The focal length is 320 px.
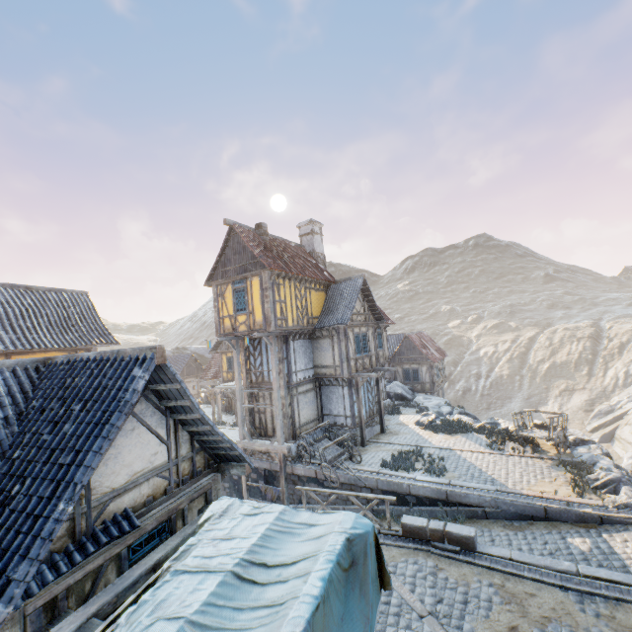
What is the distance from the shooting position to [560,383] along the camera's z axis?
4716cm

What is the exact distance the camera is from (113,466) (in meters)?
5.37

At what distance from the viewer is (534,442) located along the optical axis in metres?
16.3

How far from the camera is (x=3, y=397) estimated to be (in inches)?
216

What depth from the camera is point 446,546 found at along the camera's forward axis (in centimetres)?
898

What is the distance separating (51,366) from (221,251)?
39.2 feet

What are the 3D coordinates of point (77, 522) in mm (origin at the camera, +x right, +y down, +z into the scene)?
(-3582, 3107, 4746)

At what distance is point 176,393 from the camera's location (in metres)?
6.09

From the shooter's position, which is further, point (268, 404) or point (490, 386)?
point (490, 386)

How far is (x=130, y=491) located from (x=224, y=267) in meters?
13.3

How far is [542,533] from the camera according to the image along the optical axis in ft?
33.3

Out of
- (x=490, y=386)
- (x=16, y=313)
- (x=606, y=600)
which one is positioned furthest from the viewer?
(x=490, y=386)

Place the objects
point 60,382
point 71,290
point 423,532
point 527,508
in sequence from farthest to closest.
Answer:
point 71,290, point 527,508, point 423,532, point 60,382

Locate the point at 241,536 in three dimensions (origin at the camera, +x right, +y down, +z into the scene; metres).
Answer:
(-1.26, 3.73, 5.34)

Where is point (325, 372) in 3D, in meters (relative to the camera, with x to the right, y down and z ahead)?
(0.56, 3.38, 18.80)

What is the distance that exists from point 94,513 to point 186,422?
6.72 feet

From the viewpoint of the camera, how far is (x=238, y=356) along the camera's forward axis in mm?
18109

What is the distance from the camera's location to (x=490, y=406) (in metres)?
48.2

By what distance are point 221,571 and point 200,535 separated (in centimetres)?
114

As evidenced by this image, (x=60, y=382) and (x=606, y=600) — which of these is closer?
(x=60, y=382)

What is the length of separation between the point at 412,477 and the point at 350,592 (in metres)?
9.88

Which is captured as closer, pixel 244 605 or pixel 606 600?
pixel 244 605

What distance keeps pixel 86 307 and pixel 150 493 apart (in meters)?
14.2
